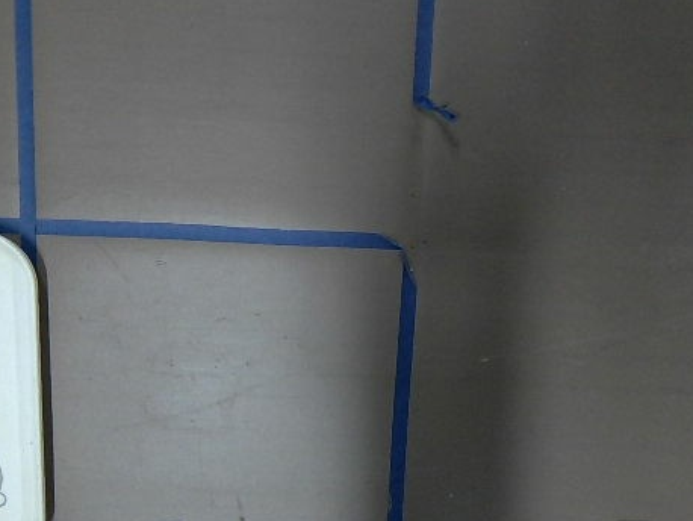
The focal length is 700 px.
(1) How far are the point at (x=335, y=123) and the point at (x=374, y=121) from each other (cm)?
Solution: 2.4
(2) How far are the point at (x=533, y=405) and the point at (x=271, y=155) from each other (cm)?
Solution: 23.4
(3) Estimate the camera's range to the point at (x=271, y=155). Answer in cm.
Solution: 43.6
